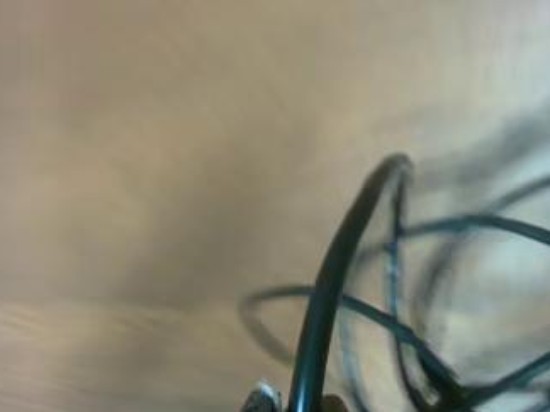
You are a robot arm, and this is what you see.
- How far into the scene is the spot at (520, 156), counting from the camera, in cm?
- Looks like 31.4 centimetres.
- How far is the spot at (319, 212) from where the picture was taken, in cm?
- Its depth is about 37.9 centimetres.
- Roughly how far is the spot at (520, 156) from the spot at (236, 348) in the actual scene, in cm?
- I'd say 23.6 centimetres.
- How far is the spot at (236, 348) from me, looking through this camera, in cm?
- The depth is 40.6 centimetres.
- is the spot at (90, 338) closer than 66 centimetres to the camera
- Yes
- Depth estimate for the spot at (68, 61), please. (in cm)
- I'd say 52.1 centimetres.
